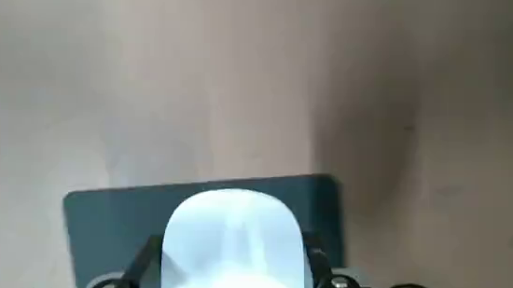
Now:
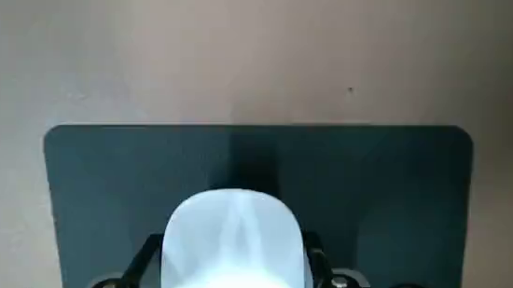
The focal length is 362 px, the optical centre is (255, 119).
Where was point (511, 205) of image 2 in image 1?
[377, 221]
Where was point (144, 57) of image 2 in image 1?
[128, 141]
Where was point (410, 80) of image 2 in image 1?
[297, 144]
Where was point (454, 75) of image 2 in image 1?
[325, 138]
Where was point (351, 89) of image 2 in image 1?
[261, 152]
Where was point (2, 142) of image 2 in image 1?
[39, 203]
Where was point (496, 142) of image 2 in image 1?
[359, 179]
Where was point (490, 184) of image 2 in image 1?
[360, 208]
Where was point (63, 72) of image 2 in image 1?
[78, 154]
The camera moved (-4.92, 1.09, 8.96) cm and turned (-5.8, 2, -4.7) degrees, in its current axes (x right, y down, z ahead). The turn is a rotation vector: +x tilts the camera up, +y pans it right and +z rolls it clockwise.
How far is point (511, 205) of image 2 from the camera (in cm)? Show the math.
Same point in image 1: (377, 221)
Lens distortion: small
Without the rotation = (377, 221) rotated by (5.8, -2, 4.7) degrees = (353, 190)
Disparity in x = 353 - 511 = -158 px
Pixels from centre = 353 - 255 = 98 px
Depth = (focal length * move right - pixels from centre * move ahead) / disparity = (362 * (-4.92) - 98 * 8.96) / (-158) = (-1781.04 - 878.08) / (-158) = -2659.12 / (-158) = 16.8 cm
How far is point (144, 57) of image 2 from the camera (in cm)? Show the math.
Same point in image 1: (128, 141)
Lens distortion: small
Without the rotation = (128, 141) rotated by (5.8, -2, 4.7) degrees = (114, 93)
Disparity in y = 93 - 57 = 36 px
Pixels from centre = 93 - 119 = -26 px
Depth = (focal length * move down - pixels from centre * move ahead) / disparity = (362 * 1.09 - (-26) * 8.96) / 36 = (394.58 - (-232.96)) / 36 = 627.54 / 36 = 17.4 cm
